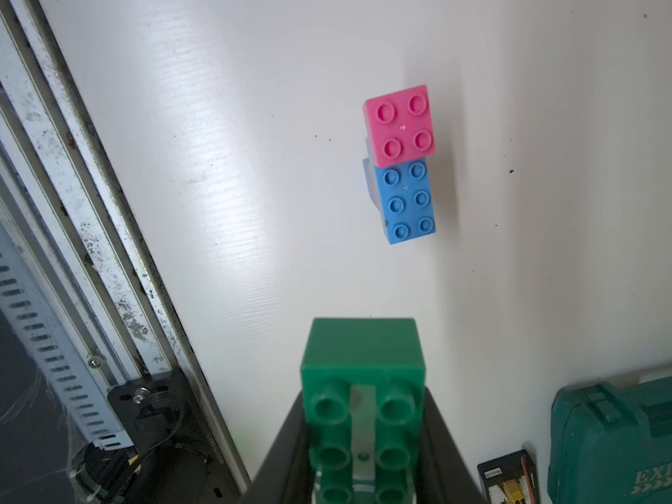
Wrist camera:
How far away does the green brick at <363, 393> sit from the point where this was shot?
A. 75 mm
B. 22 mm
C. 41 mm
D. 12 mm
A
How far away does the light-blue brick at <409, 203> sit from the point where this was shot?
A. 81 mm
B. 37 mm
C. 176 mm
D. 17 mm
C
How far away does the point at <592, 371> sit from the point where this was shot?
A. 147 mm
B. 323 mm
B
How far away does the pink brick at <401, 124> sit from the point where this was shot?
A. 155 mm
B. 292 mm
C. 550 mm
A
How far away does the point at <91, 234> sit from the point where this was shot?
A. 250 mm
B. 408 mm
A
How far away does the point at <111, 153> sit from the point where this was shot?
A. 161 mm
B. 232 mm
B
